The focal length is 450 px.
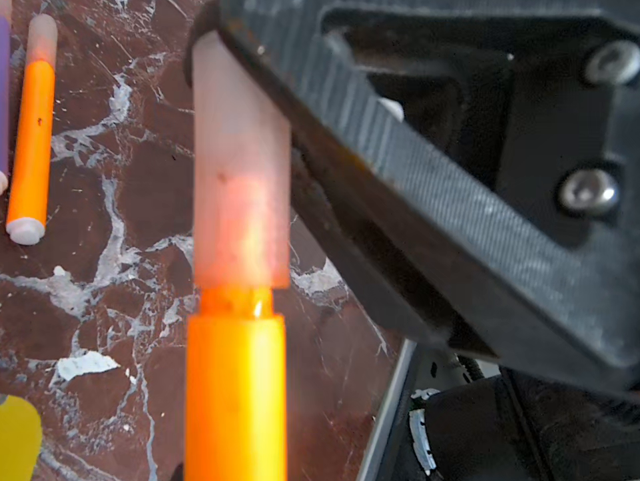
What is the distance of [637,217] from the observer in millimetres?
78

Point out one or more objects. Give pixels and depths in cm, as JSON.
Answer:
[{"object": "marble table", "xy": [96, 64], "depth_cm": 26.3}, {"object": "sixth orange pen", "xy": [235, 444], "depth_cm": 5.9}, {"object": "pen cap", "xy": [238, 183], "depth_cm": 6.4}]

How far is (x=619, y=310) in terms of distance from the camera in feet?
0.249

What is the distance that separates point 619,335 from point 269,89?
6.1 cm

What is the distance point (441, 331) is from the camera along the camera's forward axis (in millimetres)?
104

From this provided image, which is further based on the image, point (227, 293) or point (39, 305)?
point (39, 305)

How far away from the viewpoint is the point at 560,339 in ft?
0.244

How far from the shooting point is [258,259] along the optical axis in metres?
0.064

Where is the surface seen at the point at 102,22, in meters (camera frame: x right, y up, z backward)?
(-0.149, 0.140, -0.284)

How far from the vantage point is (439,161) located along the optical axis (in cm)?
7.1

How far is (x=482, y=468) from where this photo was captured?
0.297 m

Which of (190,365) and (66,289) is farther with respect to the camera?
(66,289)

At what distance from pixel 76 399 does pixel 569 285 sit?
17.7cm

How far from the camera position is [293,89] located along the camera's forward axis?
0.210 feet

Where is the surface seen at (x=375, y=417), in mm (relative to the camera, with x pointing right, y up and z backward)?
(35, -112, -319)

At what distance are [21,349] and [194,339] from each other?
0.484 feet

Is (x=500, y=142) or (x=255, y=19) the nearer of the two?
(x=255, y=19)

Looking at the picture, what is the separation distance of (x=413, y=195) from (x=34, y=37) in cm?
24.8
